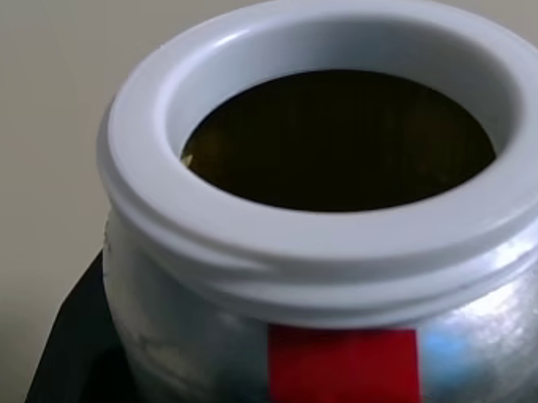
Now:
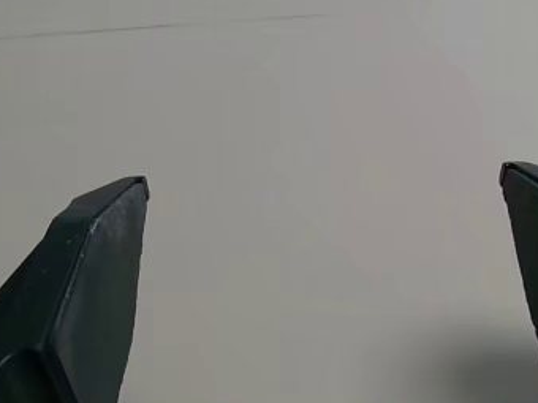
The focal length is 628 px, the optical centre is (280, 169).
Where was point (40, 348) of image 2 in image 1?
on the gripper
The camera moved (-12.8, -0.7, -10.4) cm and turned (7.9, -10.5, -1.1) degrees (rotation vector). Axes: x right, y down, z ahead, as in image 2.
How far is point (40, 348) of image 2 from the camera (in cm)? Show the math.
Same point in image 1: it moves with the camera, so can't triangulate
Depth by eye ≈ 7.7 cm
